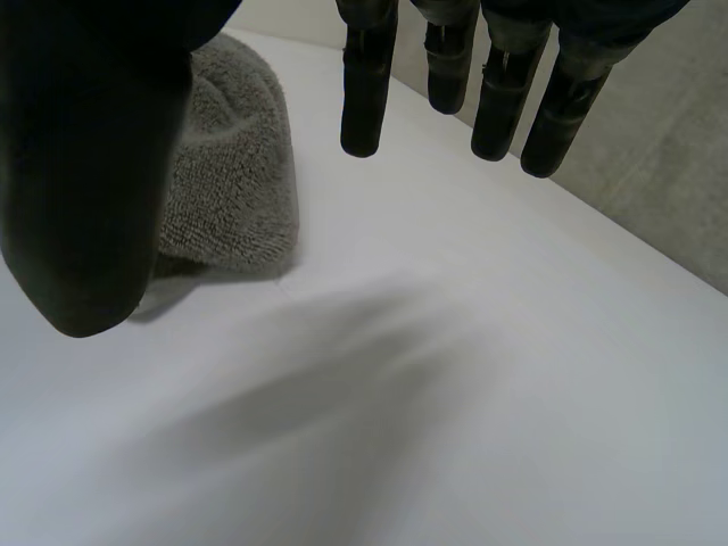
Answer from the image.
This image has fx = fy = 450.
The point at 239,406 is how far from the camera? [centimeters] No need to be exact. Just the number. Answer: 25
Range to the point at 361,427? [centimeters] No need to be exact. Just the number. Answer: 26
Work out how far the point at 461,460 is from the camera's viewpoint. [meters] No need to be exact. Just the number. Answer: 0.26
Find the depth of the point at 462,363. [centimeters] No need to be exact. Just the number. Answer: 32
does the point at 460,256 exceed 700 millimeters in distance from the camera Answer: no
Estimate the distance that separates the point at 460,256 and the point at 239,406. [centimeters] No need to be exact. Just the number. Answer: 25
